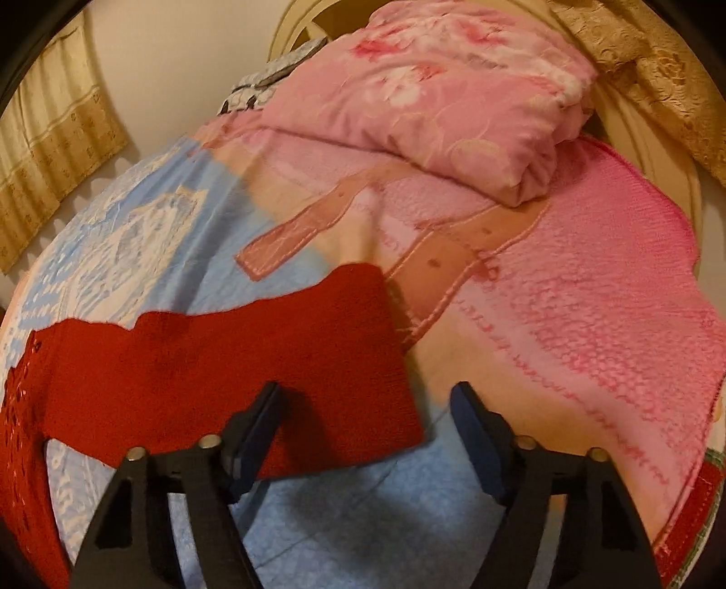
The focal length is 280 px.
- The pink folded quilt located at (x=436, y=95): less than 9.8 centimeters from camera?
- no
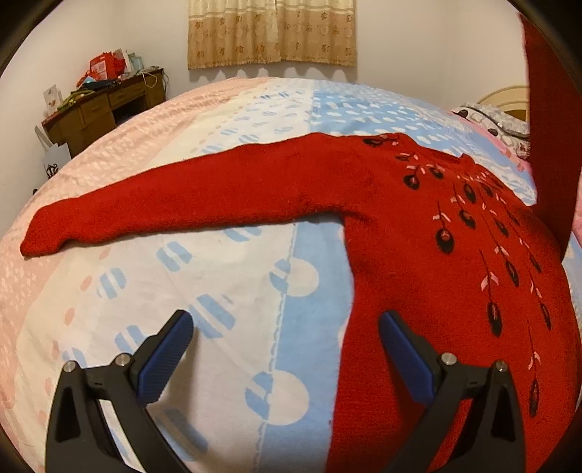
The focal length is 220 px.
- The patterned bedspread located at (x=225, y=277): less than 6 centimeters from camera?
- no
